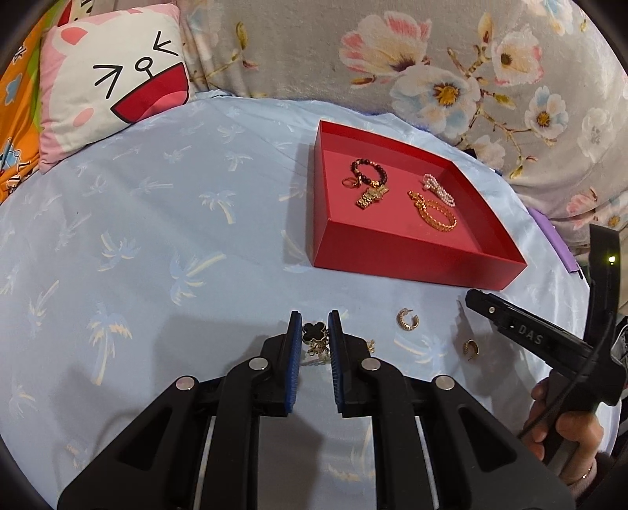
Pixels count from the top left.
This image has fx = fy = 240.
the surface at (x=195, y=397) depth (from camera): 6.2cm
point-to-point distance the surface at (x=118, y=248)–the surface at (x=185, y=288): 8.1cm
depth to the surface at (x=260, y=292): 16.8cm
